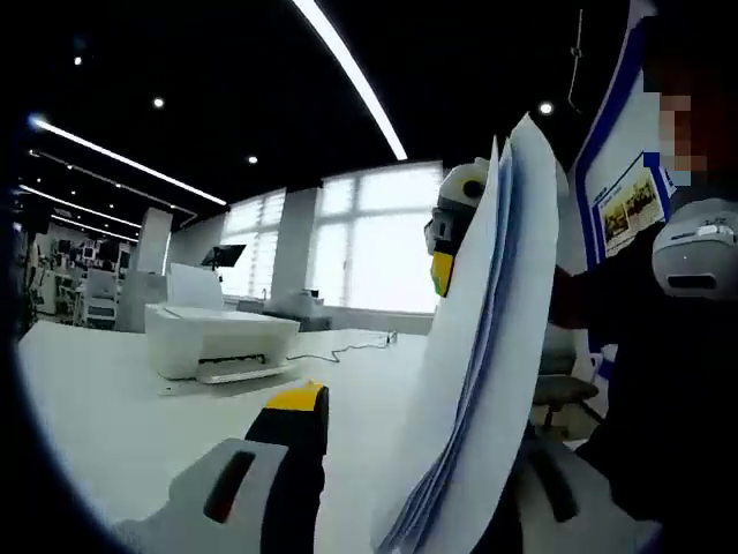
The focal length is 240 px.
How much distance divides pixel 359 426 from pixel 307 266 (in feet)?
9.618

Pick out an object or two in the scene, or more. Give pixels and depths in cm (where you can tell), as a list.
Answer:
- white table (92, 427)
- white printer (219, 341): 46.2 cm

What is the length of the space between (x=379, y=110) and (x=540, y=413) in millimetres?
2907

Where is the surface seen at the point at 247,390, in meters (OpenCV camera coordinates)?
(-0.300, 0.246, 0.423)

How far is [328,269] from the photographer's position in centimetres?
302.2

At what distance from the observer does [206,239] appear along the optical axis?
162.05 inches

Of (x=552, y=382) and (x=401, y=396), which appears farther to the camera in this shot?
(x=552, y=382)

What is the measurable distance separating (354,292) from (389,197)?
1231 millimetres

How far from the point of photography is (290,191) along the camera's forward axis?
135.72 inches

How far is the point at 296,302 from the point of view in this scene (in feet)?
8.357

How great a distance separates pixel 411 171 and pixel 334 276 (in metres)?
1.634

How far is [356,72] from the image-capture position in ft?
4.304

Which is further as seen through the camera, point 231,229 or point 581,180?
point 231,229

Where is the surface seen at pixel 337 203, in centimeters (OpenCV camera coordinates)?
(-65.5, -98.3, 314.1)

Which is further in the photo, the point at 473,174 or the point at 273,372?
the point at 273,372

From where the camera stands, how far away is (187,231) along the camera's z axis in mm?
4573

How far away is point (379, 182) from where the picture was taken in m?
2.993

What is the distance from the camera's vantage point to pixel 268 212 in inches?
141.17
